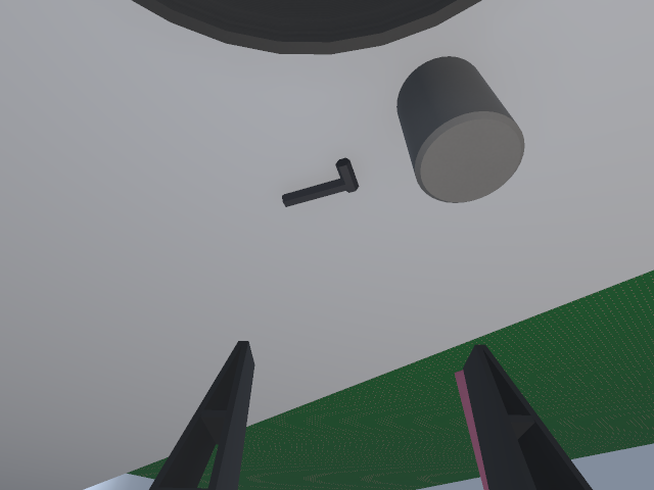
If you measured straight from the hex key at (326,188) to the cylinder at (457,132) with a ruler, what would you get? -> The real-world distance between the hex key at (326,188) and the cylinder at (457,132) is approximately 0.072 m.
Is the hex key at (326,188) more remote from the camera than the cylinder at (457,132)? -> yep
What depth would a depth sensor at the camera report for the spot at pixel (78,186)? -> The distance between the lens and the spot at pixel (78,186) is 0.171 m.
camera distance: the spot at pixel (602,211) less than the spot at pixel (43,0)? -> nope
The spot at pixel (524,231) nearer to the lens than the spot at pixel (395,112)? -> nope
I need the depth offset of the spot at pixel (236,178) relative to the spot at pixel (535,58), please. -> Relative to the spot at pixel (535,58), the spot at pixel (236,178) is further back by 0.036 m.
Based on this photo, what's the distance between the spot at pixel (602,211) and the spot at pixel (43,0)? -> The distance of the spot at pixel (602,211) from the spot at pixel (43,0) is about 0.239 m.
